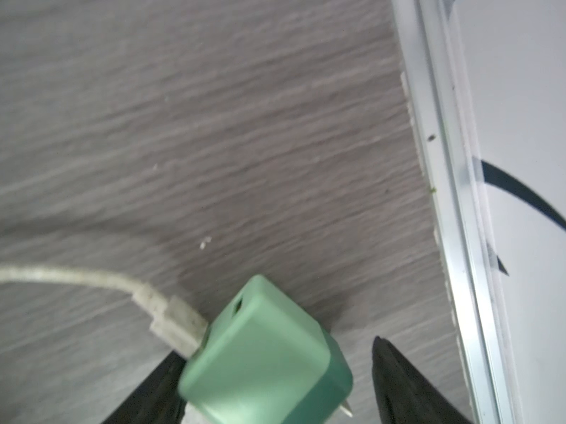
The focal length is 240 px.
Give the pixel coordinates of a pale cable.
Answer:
(51, 273)

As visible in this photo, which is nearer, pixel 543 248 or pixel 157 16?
pixel 157 16

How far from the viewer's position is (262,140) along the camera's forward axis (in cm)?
9.0

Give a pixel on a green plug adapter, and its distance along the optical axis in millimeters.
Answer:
[262,354], 75 millimeters

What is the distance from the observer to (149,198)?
0.088m

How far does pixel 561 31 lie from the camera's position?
111mm

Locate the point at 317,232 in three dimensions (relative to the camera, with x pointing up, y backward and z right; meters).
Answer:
(-0.008, -0.096, 0.014)

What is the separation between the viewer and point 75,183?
0.085 m

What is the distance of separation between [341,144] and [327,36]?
37 mm

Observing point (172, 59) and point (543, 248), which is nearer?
point (172, 59)

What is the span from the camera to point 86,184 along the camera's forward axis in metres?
0.085

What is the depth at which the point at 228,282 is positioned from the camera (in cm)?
9.5

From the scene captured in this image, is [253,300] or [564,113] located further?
[564,113]

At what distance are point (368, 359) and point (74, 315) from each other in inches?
4.68

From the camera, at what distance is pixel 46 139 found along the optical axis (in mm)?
83

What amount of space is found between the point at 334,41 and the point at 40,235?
124 mm

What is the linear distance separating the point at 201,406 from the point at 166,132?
86 mm

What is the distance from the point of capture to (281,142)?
0.091 m

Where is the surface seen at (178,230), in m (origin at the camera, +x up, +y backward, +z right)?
(-0.007, -0.091, -0.039)
